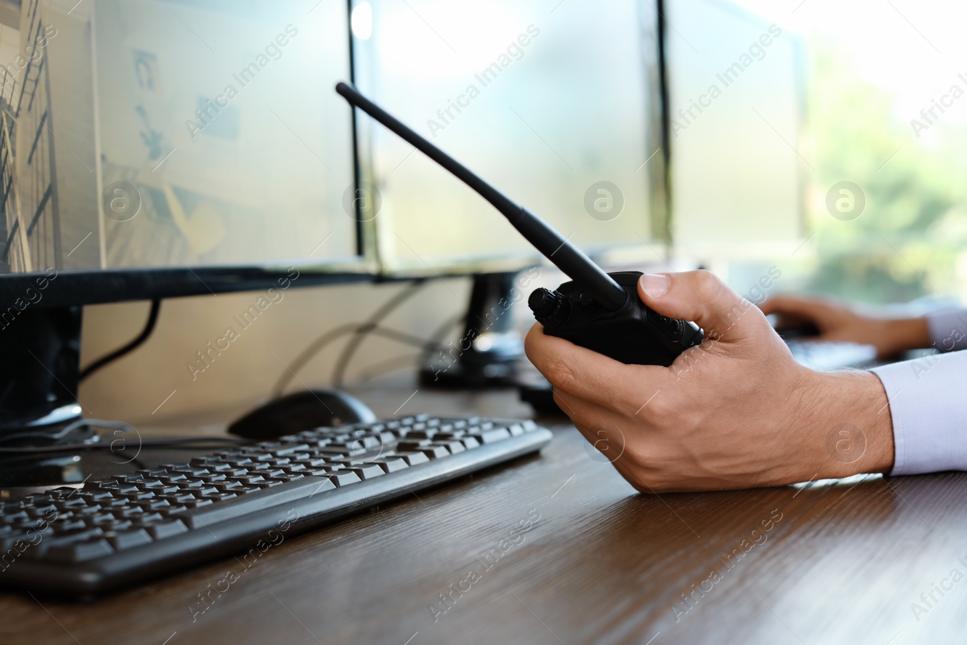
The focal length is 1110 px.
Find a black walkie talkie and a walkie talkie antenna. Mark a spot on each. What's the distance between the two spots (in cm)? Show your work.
Black walkie talkie: pixel (588, 289), depth ≈ 53.3 cm
Walkie talkie antenna: pixel (510, 211), depth ≈ 52.9 cm
Gap across the image ≈ 5.3 cm
Depth gap = 53.3 − 52.9 = 0.4 cm
Total distance = √(gap across the image² + depth gap²) = √(5.3² + 0.4²) = 5.3 cm
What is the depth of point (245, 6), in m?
0.72
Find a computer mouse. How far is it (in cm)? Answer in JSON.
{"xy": [302, 415], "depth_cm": 68.8}
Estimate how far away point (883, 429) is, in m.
0.57
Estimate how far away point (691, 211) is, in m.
1.28
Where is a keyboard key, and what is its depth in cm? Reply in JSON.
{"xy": [78, 551], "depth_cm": 42.5}
